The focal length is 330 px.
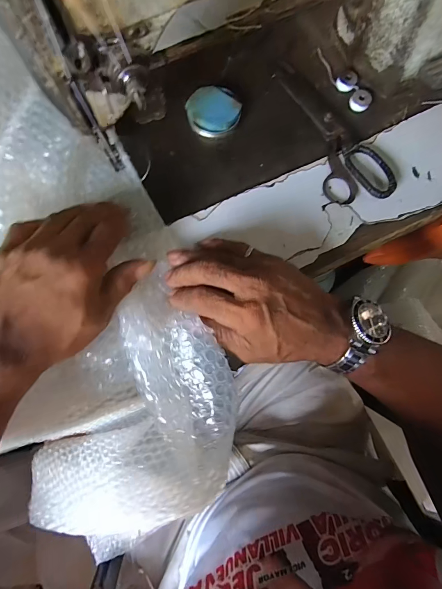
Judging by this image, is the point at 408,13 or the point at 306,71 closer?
the point at 408,13

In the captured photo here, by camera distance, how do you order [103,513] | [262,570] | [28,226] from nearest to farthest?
[28,226] → [262,570] → [103,513]

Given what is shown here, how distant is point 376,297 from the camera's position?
90.9cm

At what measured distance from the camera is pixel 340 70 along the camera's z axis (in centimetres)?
36.7

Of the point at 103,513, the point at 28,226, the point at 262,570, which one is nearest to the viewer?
the point at 28,226

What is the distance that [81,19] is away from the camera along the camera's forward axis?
175 mm

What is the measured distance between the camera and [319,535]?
1.056ft

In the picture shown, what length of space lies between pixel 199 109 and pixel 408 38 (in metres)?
0.202

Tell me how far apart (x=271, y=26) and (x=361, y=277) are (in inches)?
26.73

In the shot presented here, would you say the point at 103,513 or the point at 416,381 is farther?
the point at 103,513

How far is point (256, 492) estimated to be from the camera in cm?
37.6

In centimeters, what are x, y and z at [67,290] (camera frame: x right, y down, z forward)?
(-11.3, -0.3, 24.1)

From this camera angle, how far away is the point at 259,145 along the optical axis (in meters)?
0.348

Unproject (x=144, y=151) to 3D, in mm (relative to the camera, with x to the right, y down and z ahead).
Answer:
(-81, -151, 345)

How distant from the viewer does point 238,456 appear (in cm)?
43.8

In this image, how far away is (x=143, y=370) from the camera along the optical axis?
28.1cm

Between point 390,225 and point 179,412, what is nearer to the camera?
point 179,412

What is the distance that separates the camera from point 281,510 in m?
0.353

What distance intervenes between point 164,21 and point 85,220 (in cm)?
15.1

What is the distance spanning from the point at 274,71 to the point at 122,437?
454mm

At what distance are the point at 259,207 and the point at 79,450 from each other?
37.4 centimetres

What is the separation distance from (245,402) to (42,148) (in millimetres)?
427

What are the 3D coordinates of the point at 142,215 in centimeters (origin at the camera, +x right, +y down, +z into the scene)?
(-7.8, -7.8, 32.2)
